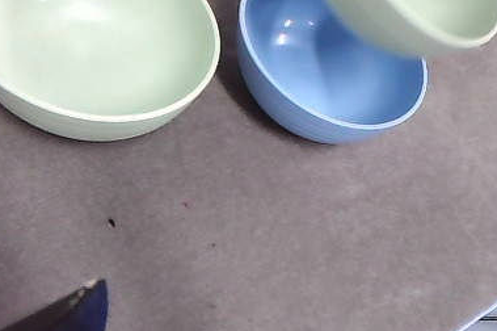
- the blue bowl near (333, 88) offset from gripper (L/R): 2 cm to the right
